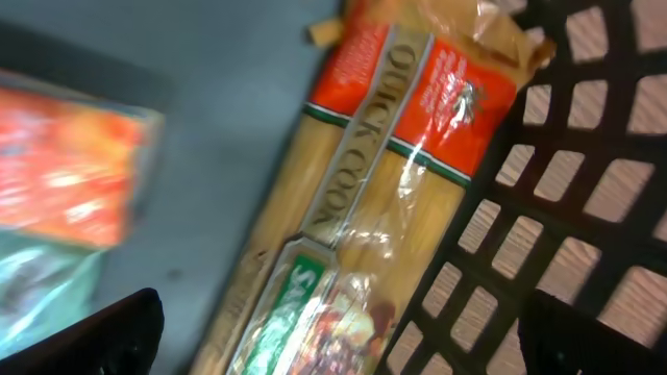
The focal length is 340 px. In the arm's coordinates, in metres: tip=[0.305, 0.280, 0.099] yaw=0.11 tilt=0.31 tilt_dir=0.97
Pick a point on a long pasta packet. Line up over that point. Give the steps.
Long pasta packet: pixel (354, 198)
Spot straight below the gripper: (308, 242)
Error right in the picture ~ 0.019 m
Error up in the picture ~ 0.019 m
Picture right, in the arm's axes = (cos(yaw), sin(yaw)) = (cos(0.11), sin(0.11)) = (0.994, 0.110)
Picture up, in the arm's axes = (-sin(yaw), cos(yaw)) = (-0.110, 0.994)
Move = error right * picture right + error up * picture up = 0.019 * (0.994, 0.110) + 0.019 * (-0.110, 0.994) = (0.017, 0.021) m
Target = tip + move = (0.305, 0.280) + (0.017, 0.021) = (0.322, 0.301) m
Length of the move = sqrt(0.017**2 + 0.021**2) = 0.027 m
Lined up to begin with (within 0.02 m)? 0.027 >= 0.02, so no
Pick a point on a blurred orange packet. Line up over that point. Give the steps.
Blurred orange packet: pixel (63, 166)
Spot straight below the gripper: (308, 242)
Error right in the picture ~ -0.088 m
Error up in the picture ~ 0.035 m
Picture right, in the arm's axes = (cos(yaw), sin(yaw)) = (cos(0.11), sin(0.11)) = (0.994, 0.110)
Picture up, in the arm's axes = (-sin(yaw), cos(yaw)) = (-0.110, 0.994)
Move = error right * picture right + error up * picture up = -0.088 * (0.994, 0.110) + 0.035 * (-0.110, 0.994) = (-0.091, 0.025) m
Target = tip + move = (0.305, 0.280) + (-0.091, 0.025) = (0.214, 0.305) m
Length of the move = sqrt((-0.091)**2 + 0.025**2) = 0.094 m
Lined up to begin with (within 0.02 m)? 0.094 >= 0.02, so no
